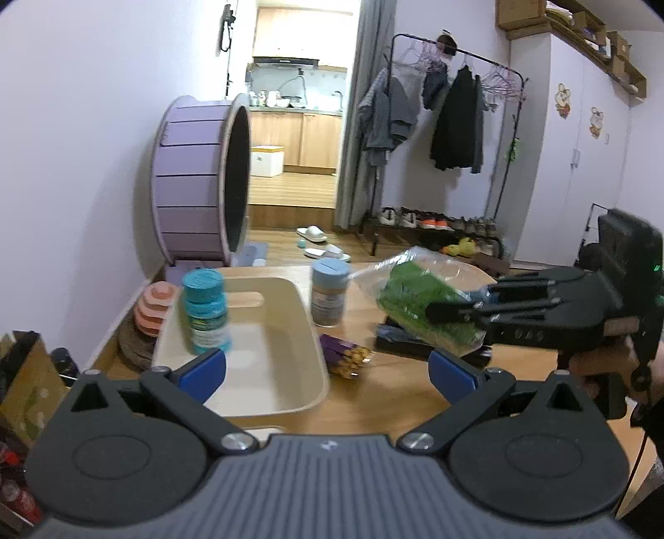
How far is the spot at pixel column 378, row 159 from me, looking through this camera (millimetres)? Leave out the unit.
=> 1776
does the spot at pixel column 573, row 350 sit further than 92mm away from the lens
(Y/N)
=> Y
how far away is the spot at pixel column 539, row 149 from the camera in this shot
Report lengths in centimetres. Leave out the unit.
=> 161.4
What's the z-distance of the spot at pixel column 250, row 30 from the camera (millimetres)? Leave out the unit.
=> 2594
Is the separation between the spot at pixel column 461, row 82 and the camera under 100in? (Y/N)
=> Y
